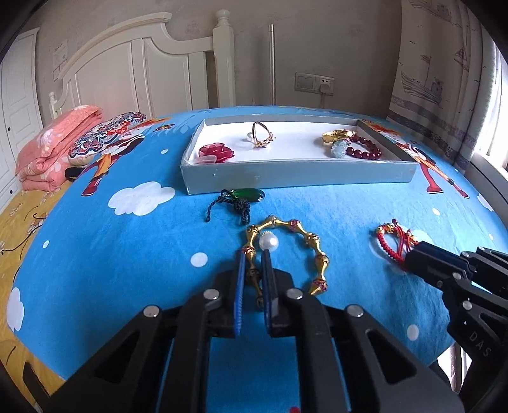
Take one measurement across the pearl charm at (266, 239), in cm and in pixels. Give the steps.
Real size ≈ 1.5 cm
Opposite edges: (259, 238), (278, 243)
Size in pixels = √((278 − 259)² + (243 − 238)²) = 20 px
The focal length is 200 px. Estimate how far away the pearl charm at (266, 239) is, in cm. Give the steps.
Distance = focal length × real size ÷ size in pixels = 200 × 1.5 ÷ 20 = 15.0 cm
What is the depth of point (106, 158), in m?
0.287
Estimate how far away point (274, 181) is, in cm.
18.9
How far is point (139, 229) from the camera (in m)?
0.156
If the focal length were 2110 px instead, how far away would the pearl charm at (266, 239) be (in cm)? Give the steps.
Distance = focal length × real size ÷ size in pixels = 2110 × 1.5 ÷ 20 = 158.2 cm
